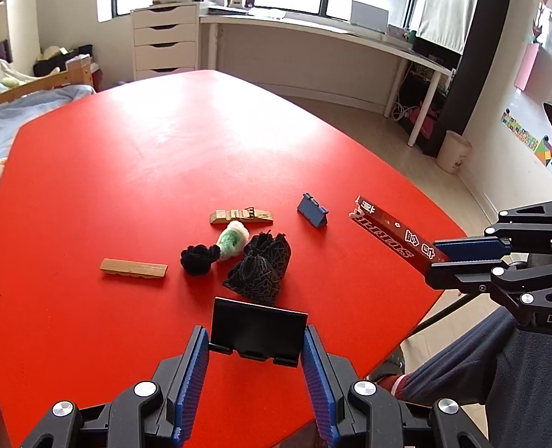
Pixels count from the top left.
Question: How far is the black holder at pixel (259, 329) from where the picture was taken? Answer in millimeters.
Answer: Looks like 110 millimeters.

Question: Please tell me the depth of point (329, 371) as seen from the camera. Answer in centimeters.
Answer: That's 8.1 centimeters.

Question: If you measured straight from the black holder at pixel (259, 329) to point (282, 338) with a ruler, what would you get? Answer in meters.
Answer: 0.010 meters or so.

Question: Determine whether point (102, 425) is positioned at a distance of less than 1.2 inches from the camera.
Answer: No.

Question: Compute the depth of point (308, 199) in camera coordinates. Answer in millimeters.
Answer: It's 280 millimeters away.

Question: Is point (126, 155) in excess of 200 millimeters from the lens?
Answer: Yes.

